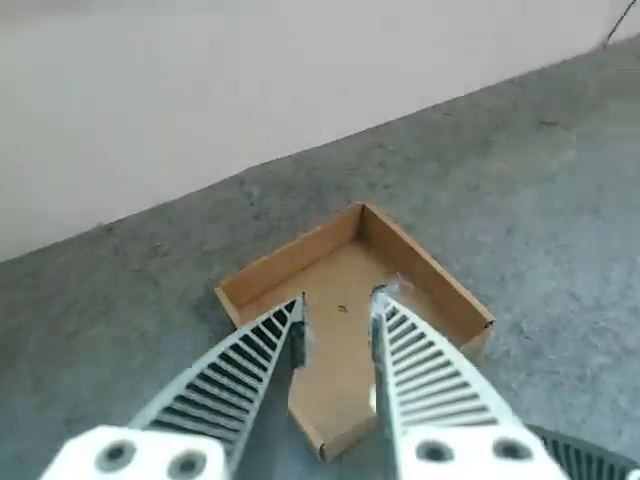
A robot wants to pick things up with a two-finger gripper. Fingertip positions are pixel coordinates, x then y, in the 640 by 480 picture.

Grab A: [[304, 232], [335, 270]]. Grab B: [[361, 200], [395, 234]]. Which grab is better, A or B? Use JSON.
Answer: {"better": "A", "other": "finger_hits_object"}

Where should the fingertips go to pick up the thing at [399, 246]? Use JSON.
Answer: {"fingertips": [[389, 280], [429, 252]]}

